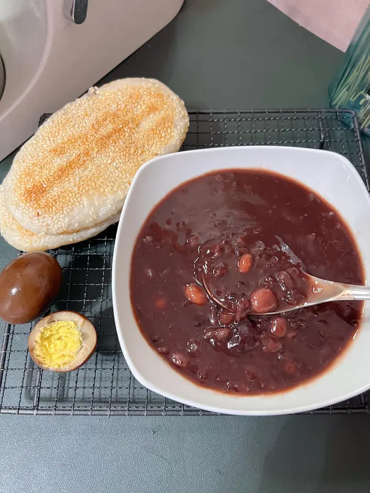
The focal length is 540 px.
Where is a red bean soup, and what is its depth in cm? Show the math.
Location: (244, 281)
Edges: (157, 206), (334, 359)
Size in the image = √((334 − 157)² + (359 − 206)²) = 234 px
Real size ≈ 15.2 cm
Depth = focal length × real size ÷ size in the image = 540 × 15.2 ÷ 234 = 35.1 cm
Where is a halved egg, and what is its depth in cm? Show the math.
Location: (62, 341)
Edges: (29, 353), (95, 330)
Size in the image = √((95 − 29)² + (353 − 330)²) = 70 px
Real size ≈ 4.7 cm
Depth = focal length × real size ÷ size in the image = 540 × 4.7 ÷ 70 = 36.3 cm
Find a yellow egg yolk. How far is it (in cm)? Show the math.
Location: (58, 344)
Edges: (43, 365), (74, 322)
Size in the image = √((74 − 43)² + (365 − 322)²) = 53 px
Real size ≈ 3.6 cm
Depth = focal length × real size ÷ size in the image = 540 × 3.6 ÷ 53 = 36.7 cm
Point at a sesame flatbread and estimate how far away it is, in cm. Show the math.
Location: (92, 155)
Edges: (13, 216), (171, 91)
Size in the image = √((171 − 13)² + (216 − 91)²) = 201 px
Real size ≈ 14.3 cm
Depth = focal length × real size ÷ size in the image = 540 × 14.3 ÷ 201 = 38.4 cm
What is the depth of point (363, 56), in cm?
41.6
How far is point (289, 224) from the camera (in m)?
0.36
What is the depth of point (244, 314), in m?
0.33
